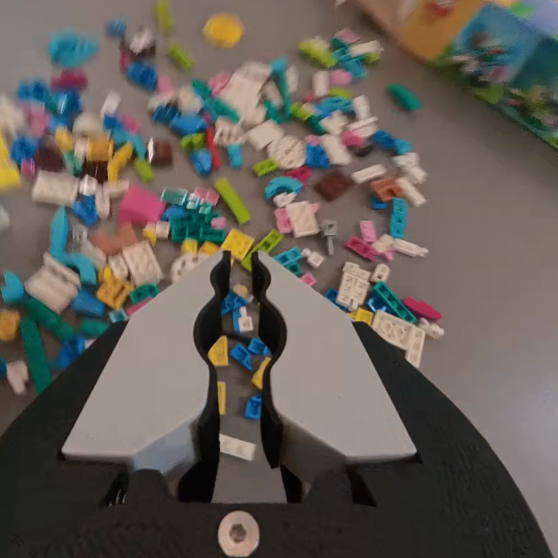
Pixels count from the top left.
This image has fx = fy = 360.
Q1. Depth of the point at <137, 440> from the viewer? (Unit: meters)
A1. 0.063

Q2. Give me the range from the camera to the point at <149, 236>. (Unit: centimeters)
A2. 20.8

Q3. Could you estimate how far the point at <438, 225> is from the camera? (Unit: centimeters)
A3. 27.1

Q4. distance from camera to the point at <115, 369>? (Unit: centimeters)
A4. 7.8

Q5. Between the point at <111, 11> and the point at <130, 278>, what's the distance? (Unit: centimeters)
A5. 24.2

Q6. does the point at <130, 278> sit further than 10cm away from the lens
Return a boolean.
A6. True

